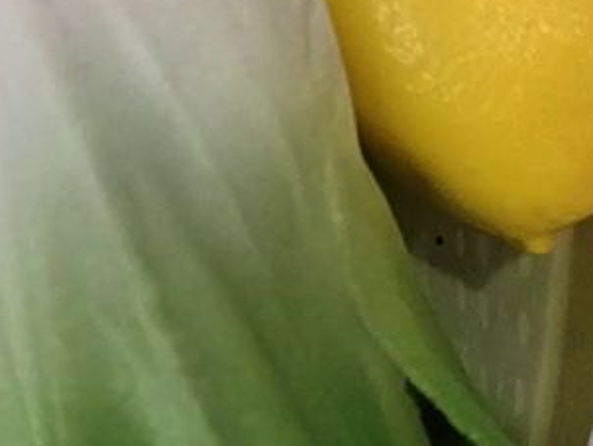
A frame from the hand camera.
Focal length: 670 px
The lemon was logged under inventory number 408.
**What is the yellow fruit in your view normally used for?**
It is normally used to add sour flavor to food and drinks.

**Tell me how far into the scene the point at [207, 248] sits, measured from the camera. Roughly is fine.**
The depth of the point at [207, 248] is 57 mm.

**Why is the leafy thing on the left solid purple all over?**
It isn't; it's pale whitish and green.

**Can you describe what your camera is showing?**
A close-up of a leafy item that fades from whitish to green, next to a shiny yellow lemon above a pale textured surface.

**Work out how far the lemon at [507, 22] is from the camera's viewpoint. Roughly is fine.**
The camera is separated from the lemon at [507, 22] by 70 mm.

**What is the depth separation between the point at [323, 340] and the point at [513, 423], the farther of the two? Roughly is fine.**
Measured from the camera, the point at [513, 423] sits behind the point at [323, 340] by 54 mm.

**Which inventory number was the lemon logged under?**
Number 408

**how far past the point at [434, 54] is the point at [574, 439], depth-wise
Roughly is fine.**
From the camera, the point at [574, 439] is more distant than the point at [434, 54] by 36 mm.

